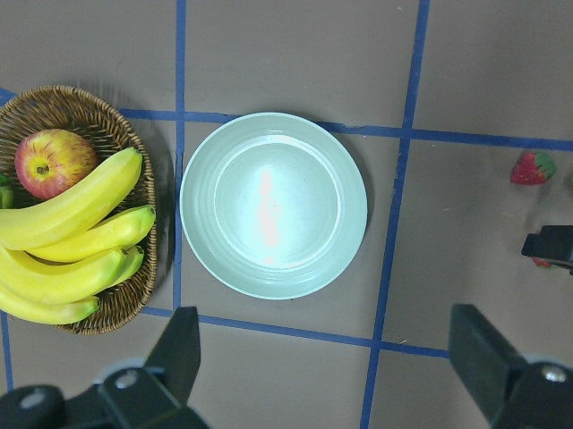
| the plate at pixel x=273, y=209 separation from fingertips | 11.6 inches |
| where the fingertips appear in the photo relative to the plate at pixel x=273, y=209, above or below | Below |
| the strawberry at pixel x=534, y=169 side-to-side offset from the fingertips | Right: 8.0 inches |
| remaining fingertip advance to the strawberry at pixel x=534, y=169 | 9.4 inches |
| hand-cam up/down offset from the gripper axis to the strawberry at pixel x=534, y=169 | Up: 1.3 inches |
